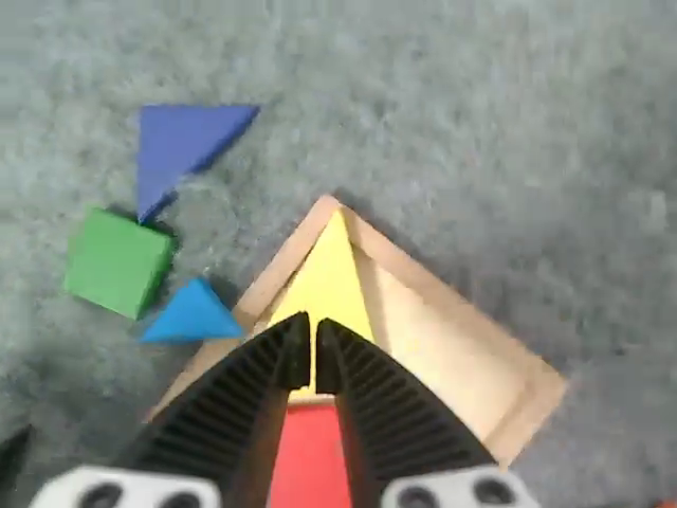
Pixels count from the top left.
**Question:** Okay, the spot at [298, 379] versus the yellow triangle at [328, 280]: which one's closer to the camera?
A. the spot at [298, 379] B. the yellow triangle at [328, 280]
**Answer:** A

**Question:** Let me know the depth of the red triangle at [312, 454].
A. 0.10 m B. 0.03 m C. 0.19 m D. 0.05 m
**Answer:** C

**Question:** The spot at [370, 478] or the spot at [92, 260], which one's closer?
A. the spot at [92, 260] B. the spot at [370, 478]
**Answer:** B

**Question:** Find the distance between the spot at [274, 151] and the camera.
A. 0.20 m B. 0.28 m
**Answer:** A

